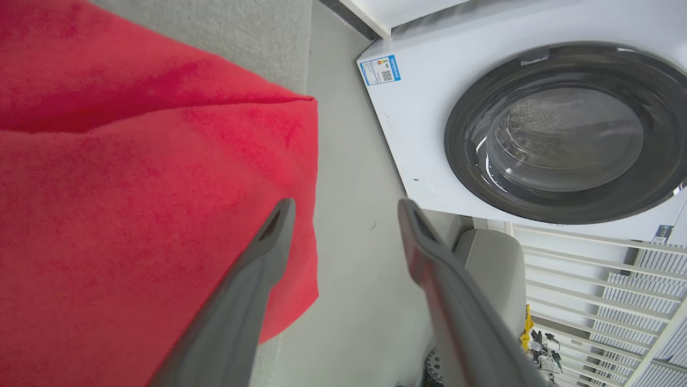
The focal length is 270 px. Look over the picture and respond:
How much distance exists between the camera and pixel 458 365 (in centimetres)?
5.8

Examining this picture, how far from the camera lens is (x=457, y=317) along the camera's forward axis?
2.53 inches

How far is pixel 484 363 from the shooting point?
2.17 inches
